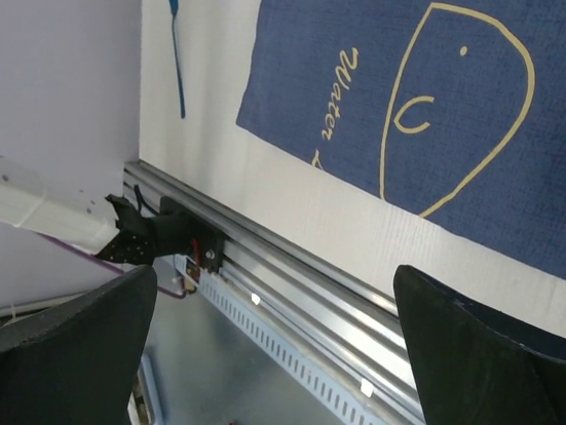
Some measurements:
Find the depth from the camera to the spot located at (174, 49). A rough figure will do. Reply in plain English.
That's 631 millimeters.
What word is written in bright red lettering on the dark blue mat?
The lettering on the mat is pale yellow rather than bright red, and it reads "Water".
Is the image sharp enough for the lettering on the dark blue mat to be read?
Yes, the image is sharp enough for the word "Water" to be read on the mat.
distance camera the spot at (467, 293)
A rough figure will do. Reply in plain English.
Roughly 302 millimeters.
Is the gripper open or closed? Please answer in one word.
Open
